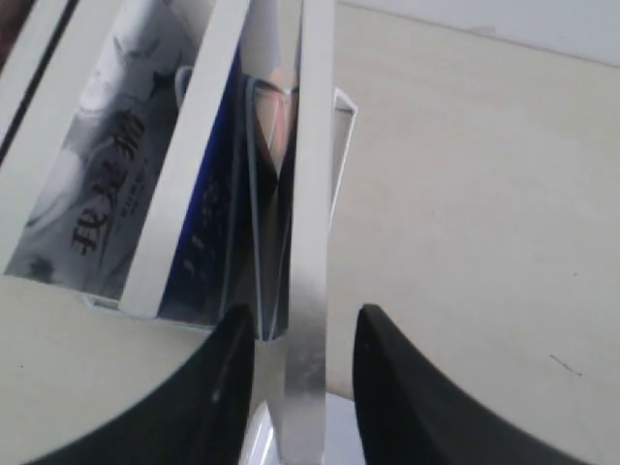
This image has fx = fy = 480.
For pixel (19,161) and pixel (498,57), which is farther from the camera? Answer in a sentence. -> Out of pixel (19,161) and pixel (498,57), the one further from the camera is pixel (498,57).
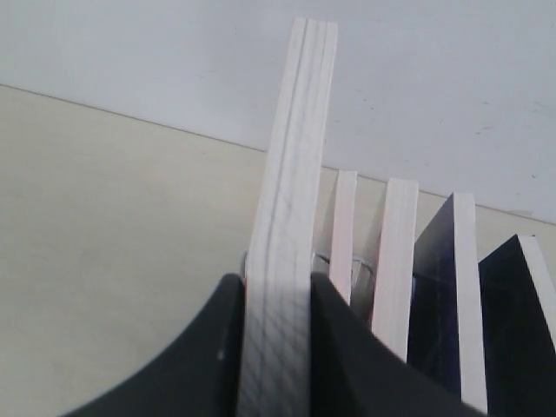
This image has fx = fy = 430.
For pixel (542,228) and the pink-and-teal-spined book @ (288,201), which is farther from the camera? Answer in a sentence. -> Out of pixel (542,228) and the pink-and-teal-spined book @ (288,201), the one further from the camera is pixel (542,228).
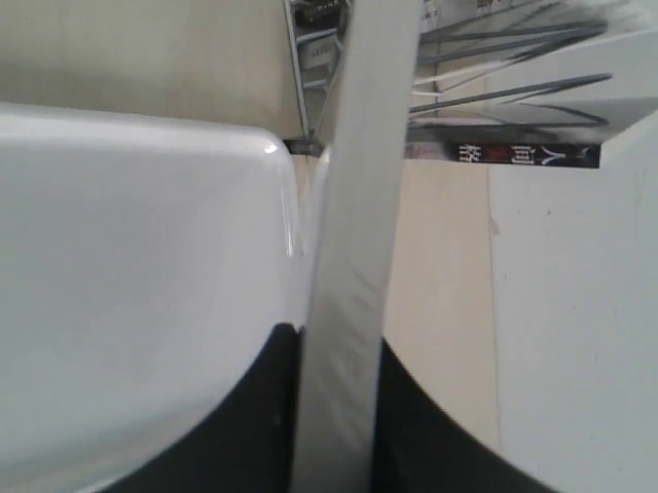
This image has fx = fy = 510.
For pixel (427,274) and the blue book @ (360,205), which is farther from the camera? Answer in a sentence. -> Out of pixel (427,274) and the blue book @ (360,205), the one further from the camera is pixel (427,274).
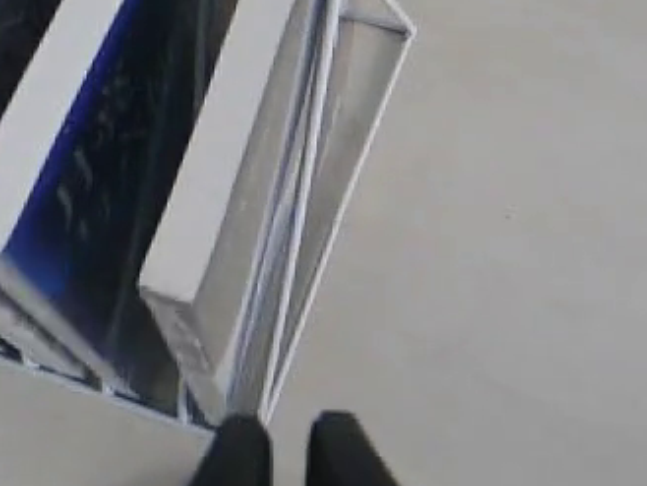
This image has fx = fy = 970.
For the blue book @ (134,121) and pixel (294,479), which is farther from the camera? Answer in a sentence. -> Out of the blue book @ (134,121) and pixel (294,479), the one further from the camera is pixel (294,479).
